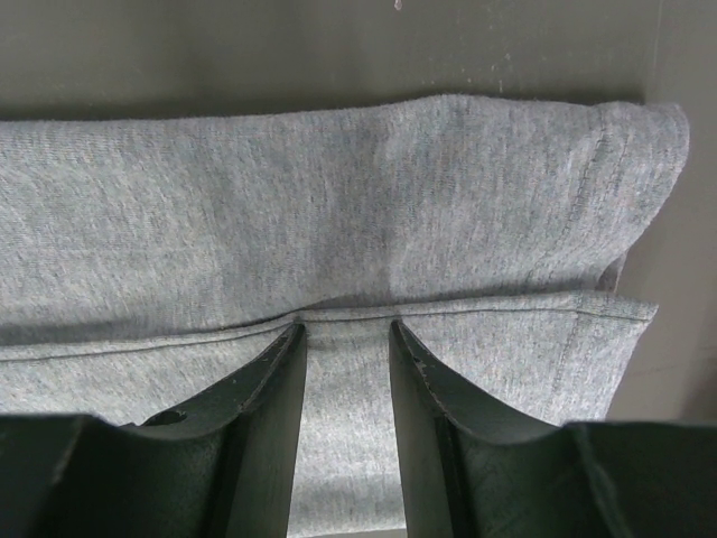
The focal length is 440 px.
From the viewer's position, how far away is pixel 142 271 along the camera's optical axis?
13.3 cm

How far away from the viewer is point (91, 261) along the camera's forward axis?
12.9cm

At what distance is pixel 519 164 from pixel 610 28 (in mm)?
39

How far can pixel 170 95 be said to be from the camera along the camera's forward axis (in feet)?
0.364

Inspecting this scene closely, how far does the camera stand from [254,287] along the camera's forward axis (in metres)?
0.139

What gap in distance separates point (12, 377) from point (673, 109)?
0.697 ft

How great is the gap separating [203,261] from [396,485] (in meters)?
0.134

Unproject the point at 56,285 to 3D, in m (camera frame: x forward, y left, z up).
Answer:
(0.132, 0.092, -0.004)

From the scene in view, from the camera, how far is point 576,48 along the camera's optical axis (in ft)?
0.358

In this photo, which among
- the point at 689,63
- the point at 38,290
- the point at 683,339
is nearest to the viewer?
the point at 689,63

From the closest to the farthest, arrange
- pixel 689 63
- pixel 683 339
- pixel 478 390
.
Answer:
1. pixel 478 390
2. pixel 689 63
3. pixel 683 339

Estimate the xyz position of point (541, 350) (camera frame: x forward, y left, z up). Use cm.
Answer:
(14.8, -6.2, -2.6)

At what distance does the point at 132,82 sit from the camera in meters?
0.109

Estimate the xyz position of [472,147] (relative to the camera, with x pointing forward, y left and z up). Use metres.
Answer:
(0.112, -0.029, 0.032)

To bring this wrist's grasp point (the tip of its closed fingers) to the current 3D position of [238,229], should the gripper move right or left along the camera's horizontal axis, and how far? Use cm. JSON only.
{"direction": "left", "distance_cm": 3.2}

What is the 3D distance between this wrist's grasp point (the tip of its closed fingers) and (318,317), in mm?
12

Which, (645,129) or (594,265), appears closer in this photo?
(645,129)

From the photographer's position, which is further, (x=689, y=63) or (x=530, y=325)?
(x=530, y=325)

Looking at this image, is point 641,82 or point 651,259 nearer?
point 641,82

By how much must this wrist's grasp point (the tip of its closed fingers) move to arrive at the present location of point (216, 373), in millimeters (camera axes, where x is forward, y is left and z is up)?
(2, 45, -15)

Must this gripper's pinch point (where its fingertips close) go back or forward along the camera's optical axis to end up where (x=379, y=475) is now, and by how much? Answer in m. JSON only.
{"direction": "forward", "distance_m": 0.047}

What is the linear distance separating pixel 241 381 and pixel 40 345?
9.3cm

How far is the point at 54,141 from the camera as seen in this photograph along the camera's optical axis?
11.1cm

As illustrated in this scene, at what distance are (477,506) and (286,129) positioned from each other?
94mm

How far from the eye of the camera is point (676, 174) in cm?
10.8

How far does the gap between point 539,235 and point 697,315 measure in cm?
8.4

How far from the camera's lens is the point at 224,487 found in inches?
2.12
